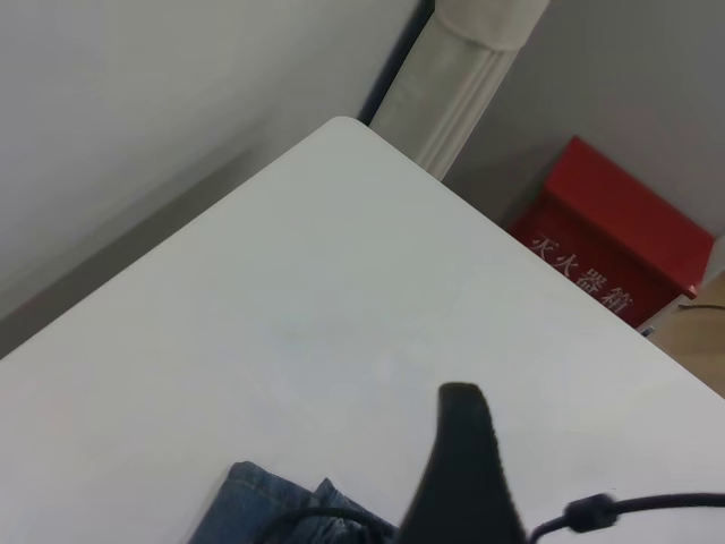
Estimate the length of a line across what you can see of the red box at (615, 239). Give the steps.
Actual size ≈ 36.8 cm
Opposite edges: (542, 186), (692, 296)
Size in the image = √((692 − 542)² + (296 − 186)²) = 186 px
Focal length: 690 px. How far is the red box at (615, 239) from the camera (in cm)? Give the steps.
Distance = focal length × actual size ÷ size in the image = 690 × 36.8 ÷ 186 = 136.5 cm
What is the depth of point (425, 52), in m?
1.163
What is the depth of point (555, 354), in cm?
73.1
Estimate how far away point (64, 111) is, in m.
0.492
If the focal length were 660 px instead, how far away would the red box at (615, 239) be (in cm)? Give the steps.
Distance = focal length × actual size ÷ size in the image = 660 × 36.8 ÷ 186 = 130.6 cm
